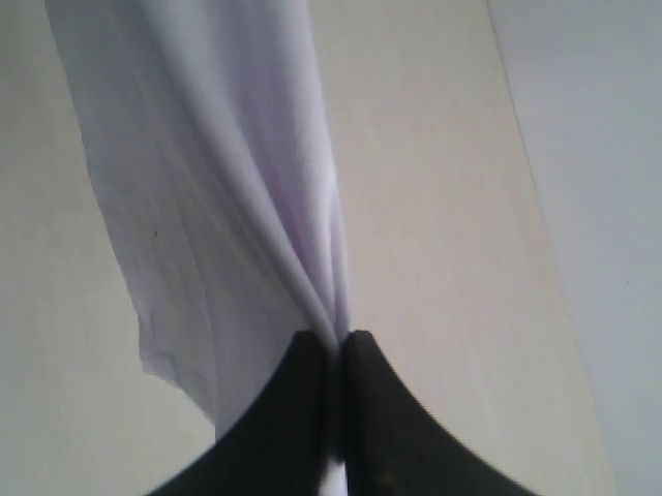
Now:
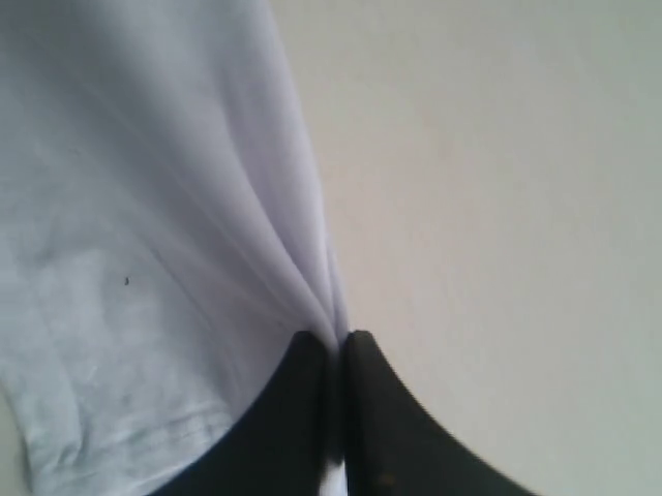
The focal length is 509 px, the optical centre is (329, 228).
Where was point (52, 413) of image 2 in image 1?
out of view
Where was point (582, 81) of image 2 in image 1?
[374, 156]
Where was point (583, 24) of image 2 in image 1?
[379, 115]
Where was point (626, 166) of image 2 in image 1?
[402, 223]
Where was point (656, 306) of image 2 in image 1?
[416, 330]
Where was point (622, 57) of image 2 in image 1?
[407, 143]
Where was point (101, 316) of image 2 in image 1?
out of view
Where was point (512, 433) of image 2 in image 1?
hidden
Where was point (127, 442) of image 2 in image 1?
out of view
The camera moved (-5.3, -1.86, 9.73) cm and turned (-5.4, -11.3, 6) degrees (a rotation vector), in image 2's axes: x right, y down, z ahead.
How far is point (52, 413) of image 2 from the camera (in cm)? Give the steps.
Same point in image 1: out of view, so can't triangulate
Depth by eye ≈ 23.1 cm
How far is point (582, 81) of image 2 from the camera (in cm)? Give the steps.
Same point in image 1: (374, 156)
Lens distortion: small
Corrected for the turn = (374, 156) rotated by (5.4, 11.3, -6) degrees = (469, 93)
Disparity in x = 469 − 582 = -113 px
Pixels from centre = 469 − 329 = 140 px
Depth = (focal length × move right − pixels from centre × move ahead) ÷ disparity = (509 × (-5.3) − 140 × 9.73) ÷ (-113) = (-2697.7 − 1362.2) ÷ (-113) = -4059.9 ÷ (-113) = 35.9 cm
